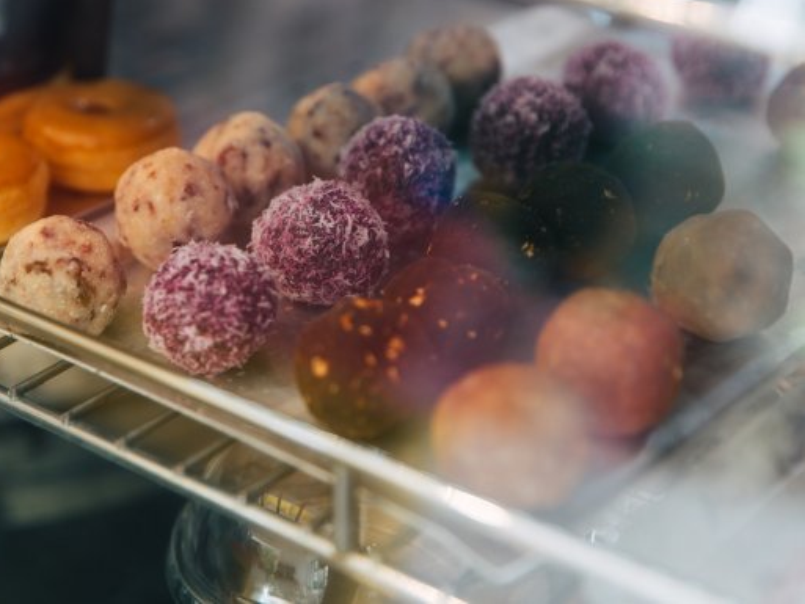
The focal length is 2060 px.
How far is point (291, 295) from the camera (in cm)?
62.8
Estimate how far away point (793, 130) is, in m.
0.72
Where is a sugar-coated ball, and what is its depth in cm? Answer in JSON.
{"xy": [614, 358], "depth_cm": 55.2}
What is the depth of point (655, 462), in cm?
55.9
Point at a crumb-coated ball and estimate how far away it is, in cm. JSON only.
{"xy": [512, 436], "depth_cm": 53.1}
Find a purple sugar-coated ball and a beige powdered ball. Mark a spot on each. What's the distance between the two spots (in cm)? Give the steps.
Purple sugar-coated ball: at (322, 243), depth ≈ 61.4 cm
Beige powdered ball: at (63, 272), depth ≈ 61.7 cm
Difference across the image ≈ 7.8 cm
Depth difference = 61.7 − 61.4 = 0.3 cm
Straight-line distance = √(difference across the image² + depth difference²) = √(7.8² + 0.3²) = 7.8 cm
